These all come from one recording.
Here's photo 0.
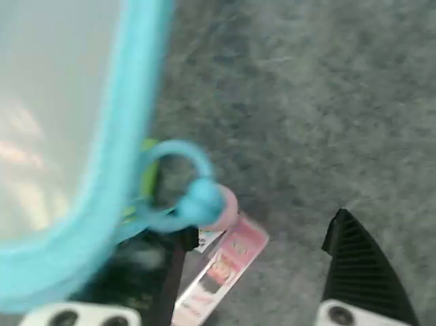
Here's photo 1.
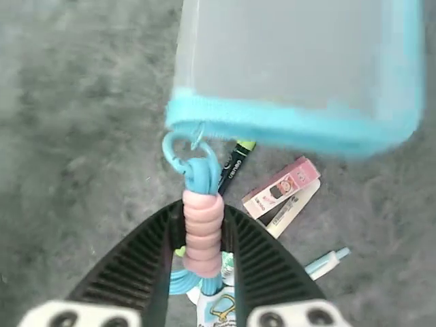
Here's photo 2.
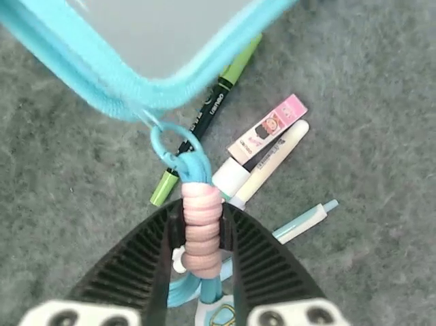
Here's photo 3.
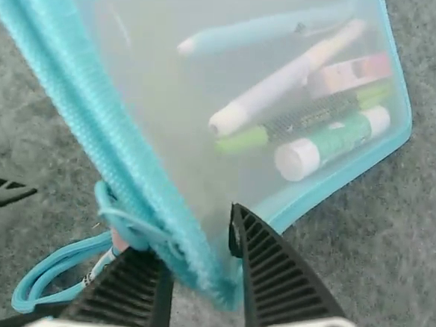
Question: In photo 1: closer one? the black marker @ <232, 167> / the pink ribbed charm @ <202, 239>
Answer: pink ribbed charm

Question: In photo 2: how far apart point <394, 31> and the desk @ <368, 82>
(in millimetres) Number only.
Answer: 41

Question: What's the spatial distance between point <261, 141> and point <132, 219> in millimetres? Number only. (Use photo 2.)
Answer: 110

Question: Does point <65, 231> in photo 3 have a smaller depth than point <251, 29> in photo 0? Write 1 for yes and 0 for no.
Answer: 0

